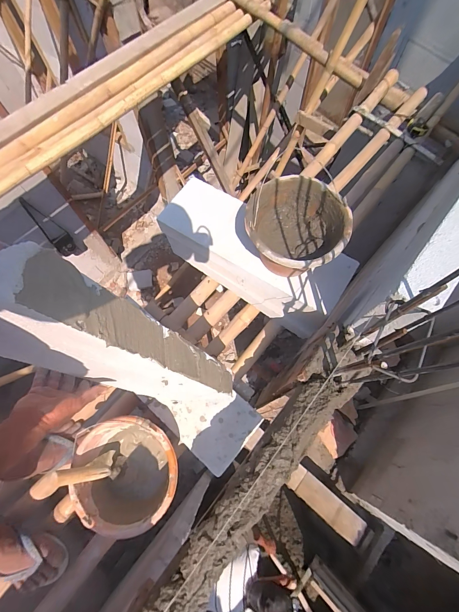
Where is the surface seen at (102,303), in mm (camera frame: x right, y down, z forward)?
(-173, -3, 390)

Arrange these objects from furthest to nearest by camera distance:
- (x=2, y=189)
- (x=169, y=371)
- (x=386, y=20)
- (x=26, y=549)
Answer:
(x=386, y=20), (x=2, y=189), (x=26, y=549), (x=169, y=371)

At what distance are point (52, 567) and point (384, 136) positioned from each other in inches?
71.85

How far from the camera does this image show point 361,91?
52.86 inches

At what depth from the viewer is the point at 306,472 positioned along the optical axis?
8.042ft

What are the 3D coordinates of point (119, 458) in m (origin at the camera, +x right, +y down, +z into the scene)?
(-0.307, 0.423, 0.798)

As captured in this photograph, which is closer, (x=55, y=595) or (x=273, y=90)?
(x=55, y=595)

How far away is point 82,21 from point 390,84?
198.0 cm

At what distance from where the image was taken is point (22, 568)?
0.694 m

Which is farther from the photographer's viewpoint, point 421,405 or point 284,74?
point 421,405

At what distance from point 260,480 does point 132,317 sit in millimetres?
388

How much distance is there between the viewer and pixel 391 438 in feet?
7.777

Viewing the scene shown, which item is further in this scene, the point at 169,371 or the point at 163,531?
the point at 163,531

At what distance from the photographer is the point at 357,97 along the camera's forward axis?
1.374m

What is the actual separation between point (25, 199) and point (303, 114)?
6.431 feet

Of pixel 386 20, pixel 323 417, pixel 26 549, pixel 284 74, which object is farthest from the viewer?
pixel 284 74

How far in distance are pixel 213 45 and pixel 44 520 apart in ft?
7.512

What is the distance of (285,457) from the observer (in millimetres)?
548

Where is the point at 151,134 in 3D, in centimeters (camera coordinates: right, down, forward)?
(-66.9, -145.8, 244.9)

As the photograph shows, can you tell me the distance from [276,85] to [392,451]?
2960 mm

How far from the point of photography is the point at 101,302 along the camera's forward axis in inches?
15.37

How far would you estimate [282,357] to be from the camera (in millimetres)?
2845

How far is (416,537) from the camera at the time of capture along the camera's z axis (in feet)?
5.183
